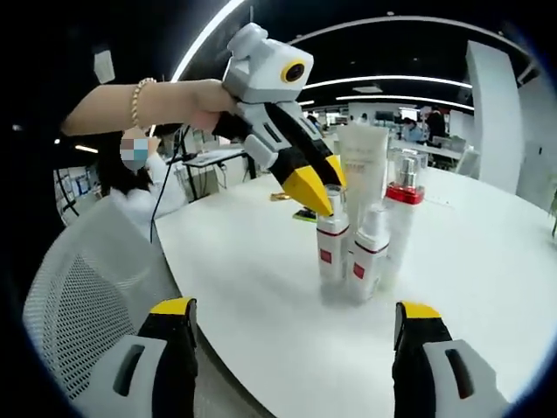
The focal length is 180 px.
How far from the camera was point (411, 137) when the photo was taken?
2.63 metres

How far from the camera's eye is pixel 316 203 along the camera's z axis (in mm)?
151

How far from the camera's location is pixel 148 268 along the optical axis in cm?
26.7

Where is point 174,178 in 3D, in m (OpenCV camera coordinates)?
(-0.356, -0.106, 0.554)

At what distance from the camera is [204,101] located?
0.17 meters

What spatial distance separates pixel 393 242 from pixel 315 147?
0.417ft

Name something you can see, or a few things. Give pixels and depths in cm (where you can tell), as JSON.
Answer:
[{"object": "pale tube", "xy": [364, 164], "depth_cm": 17.4}, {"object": "white desk", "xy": [261, 289], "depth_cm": 22.8}, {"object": "grey mesh chair", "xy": [81, 297]}, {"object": "red band", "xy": [405, 196]}]

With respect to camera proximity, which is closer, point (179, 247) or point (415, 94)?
point (179, 247)

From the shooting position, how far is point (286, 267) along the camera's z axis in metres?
0.26

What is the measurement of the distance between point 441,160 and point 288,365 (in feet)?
10.97

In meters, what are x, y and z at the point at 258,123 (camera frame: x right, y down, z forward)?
(-0.018, -0.075, 0.150)

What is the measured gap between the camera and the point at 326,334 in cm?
15.3

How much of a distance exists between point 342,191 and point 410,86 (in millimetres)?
5757

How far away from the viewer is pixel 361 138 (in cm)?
16.8

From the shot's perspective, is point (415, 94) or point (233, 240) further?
point (415, 94)

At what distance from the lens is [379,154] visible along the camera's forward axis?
0.522 feet

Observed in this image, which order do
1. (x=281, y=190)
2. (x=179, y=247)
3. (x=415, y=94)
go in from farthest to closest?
(x=415, y=94), (x=281, y=190), (x=179, y=247)

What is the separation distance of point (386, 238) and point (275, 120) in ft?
0.54
